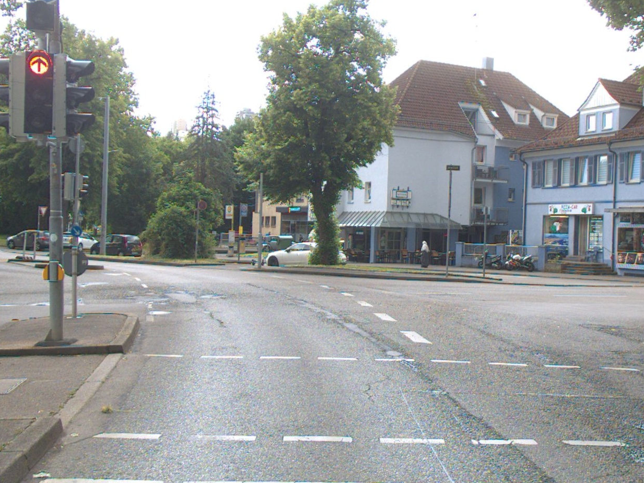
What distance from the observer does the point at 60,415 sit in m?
6.97

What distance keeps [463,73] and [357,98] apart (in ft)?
107

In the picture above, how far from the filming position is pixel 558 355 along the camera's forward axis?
1114cm

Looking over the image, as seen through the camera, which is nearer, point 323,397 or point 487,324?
point 323,397

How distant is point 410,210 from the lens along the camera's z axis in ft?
187

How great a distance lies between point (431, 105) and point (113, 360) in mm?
51834

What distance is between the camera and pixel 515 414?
718cm

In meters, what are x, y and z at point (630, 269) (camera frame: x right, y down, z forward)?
(17.01, 1.50, 45.53)

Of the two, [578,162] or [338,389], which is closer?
[338,389]

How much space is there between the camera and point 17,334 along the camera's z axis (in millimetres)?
11903

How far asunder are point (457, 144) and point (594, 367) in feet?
160

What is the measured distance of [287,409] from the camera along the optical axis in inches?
288

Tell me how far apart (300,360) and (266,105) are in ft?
97.2

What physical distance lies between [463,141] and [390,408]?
170 feet

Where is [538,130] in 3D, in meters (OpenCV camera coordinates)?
(16.19, -7.93, 62.01)

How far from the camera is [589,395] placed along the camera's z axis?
822 cm

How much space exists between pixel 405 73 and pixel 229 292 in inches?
1781

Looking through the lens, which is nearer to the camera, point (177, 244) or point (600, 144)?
point (177, 244)

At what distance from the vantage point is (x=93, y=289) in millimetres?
22383

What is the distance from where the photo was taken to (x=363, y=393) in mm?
8049

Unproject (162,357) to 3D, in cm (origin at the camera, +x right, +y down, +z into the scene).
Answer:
(-188, 132, 1018)

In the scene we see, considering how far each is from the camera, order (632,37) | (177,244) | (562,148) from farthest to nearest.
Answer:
(562,148) → (177,244) → (632,37)

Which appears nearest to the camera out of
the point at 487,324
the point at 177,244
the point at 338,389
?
the point at 338,389
